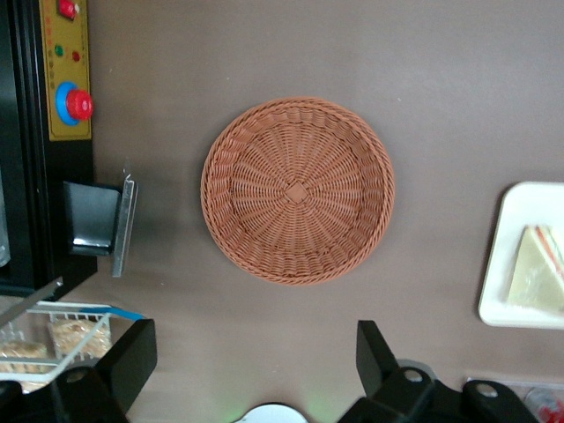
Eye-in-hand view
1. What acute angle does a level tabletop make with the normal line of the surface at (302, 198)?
87°
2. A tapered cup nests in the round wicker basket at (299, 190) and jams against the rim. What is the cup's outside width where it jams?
27.3 cm
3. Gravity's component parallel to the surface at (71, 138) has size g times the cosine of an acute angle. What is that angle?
2°
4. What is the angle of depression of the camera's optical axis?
74°
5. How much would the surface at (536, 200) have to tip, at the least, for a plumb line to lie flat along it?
89°
